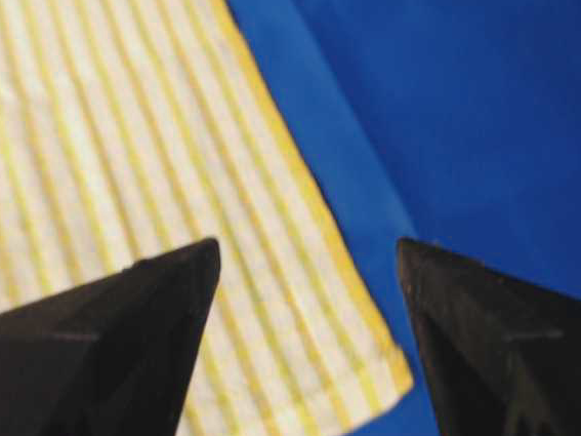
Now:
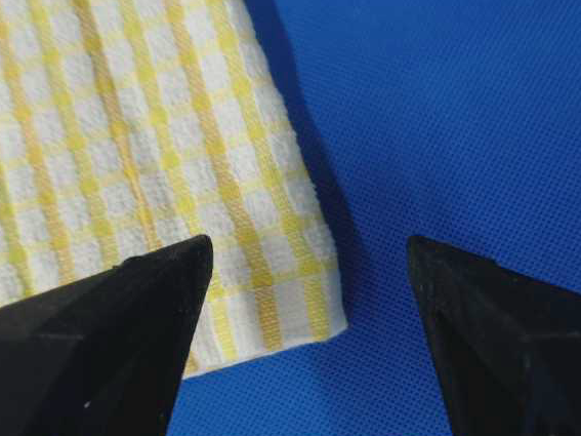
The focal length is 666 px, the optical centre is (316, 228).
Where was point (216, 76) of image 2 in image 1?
hidden
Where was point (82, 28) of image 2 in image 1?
out of view
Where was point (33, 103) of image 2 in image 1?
out of view
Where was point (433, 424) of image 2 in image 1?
out of view
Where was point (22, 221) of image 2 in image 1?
out of view
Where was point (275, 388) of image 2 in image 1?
out of view
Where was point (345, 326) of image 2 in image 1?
out of view
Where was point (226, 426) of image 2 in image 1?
out of view
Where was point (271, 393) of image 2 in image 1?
out of view
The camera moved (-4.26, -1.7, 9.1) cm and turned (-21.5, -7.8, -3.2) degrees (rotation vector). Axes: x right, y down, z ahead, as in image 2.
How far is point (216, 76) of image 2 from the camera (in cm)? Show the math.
In image 1: hidden, so can't triangulate
Estimated depth ≈ 18.4 cm
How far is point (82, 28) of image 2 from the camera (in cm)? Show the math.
In image 1: out of view, so can't triangulate
Estimated depth ≈ 19.2 cm
